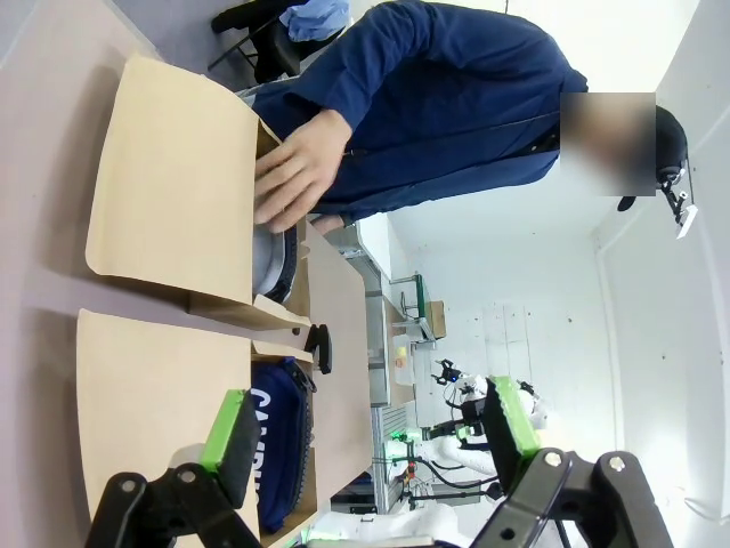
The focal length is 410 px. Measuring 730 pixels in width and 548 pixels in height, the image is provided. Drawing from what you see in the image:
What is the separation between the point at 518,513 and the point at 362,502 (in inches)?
94.44

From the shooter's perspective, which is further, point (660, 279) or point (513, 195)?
point (513, 195)

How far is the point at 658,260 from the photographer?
2.41 m

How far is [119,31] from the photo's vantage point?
12.93 inches

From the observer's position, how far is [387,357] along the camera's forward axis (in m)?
2.10

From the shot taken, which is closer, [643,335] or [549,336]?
[643,335]

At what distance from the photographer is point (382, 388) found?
6.926 ft

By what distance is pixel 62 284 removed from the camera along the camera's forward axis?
0.887ft

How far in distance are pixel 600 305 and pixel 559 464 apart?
3.79 meters

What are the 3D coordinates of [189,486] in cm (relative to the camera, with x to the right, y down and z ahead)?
(-4.5, 5.3, 9.0)

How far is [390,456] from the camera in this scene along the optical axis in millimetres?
2072

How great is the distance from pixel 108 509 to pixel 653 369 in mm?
3302

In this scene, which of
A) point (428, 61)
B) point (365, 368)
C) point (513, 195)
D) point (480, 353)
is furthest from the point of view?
point (480, 353)

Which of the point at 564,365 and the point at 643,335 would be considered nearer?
the point at 643,335

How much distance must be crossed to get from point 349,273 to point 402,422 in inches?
65.50

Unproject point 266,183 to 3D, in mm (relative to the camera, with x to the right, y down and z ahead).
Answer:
(-114, -111, 458)

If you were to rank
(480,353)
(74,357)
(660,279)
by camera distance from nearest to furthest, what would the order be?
(74,357), (660,279), (480,353)

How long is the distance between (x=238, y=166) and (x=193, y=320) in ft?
0.60

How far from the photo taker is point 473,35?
0.60 m

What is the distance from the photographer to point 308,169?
1.568ft

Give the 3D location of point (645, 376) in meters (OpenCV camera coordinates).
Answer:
(2.132, 0.732, 2.588)

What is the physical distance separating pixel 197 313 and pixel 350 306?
26.48 inches

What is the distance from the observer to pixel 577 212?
10.445 feet
